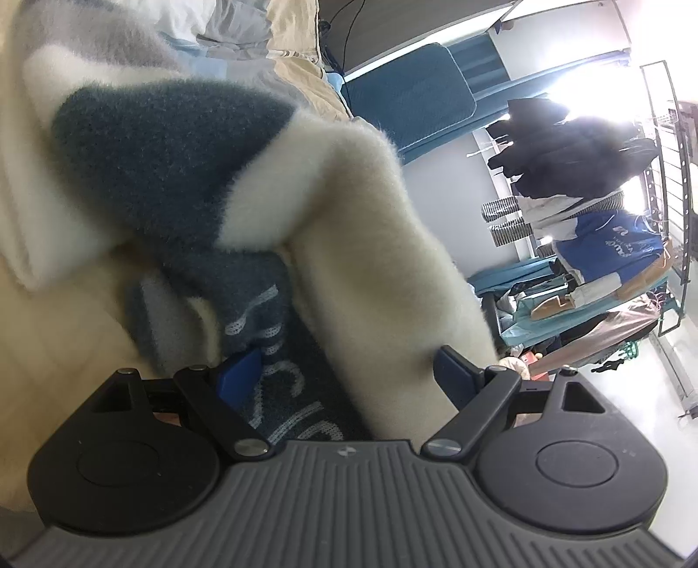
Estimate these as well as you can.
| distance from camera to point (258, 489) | 4.7 centimeters |
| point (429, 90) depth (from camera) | 115.6 centimeters |
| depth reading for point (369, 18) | 100.6 centimeters |
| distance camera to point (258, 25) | 38.1 centimeters |
